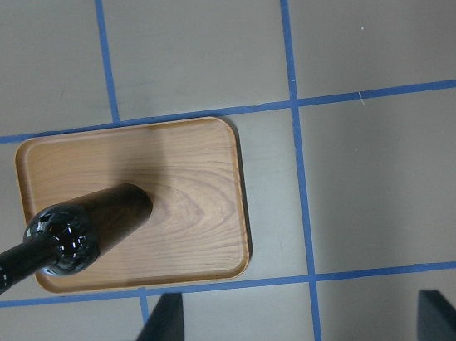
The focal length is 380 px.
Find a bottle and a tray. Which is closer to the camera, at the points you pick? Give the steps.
Bottle: pixel (91, 228), depth ≈ 38.2 cm
Tray: pixel (199, 202), depth ≈ 52.7 cm
Depths: 38.2 < 52.7
Closer: bottle
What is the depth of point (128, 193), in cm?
49.2
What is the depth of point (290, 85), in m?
0.503
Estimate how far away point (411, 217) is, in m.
0.512
